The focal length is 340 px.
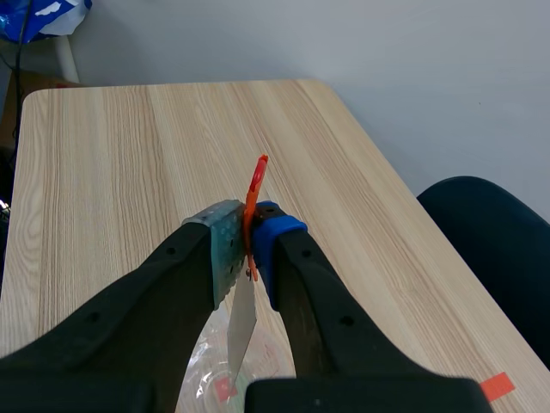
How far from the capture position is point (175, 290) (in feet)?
0.27

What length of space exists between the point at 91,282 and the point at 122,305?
0.37 meters

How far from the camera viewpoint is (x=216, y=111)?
626 millimetres

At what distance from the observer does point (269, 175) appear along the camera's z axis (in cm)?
54.6

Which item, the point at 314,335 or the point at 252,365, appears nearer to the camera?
the point at 314,335

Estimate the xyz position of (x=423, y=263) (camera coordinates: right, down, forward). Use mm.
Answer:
(209, 86, 489)

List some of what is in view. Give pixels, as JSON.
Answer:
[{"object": "orange clip", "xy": [254, 185]}]

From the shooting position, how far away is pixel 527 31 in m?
0.60

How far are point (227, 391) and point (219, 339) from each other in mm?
53

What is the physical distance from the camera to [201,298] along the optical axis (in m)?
0.10

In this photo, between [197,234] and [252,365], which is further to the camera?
[252,365]

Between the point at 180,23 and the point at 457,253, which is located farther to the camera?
the point at 180,23

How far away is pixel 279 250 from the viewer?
0.323 ft

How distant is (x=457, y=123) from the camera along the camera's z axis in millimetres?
755

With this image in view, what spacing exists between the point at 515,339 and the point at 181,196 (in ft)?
1.61

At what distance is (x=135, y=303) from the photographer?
6.8cm

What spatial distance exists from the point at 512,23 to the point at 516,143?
0.27 m

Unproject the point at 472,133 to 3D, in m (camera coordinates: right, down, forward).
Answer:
(0.440, -0.162, 0.764)
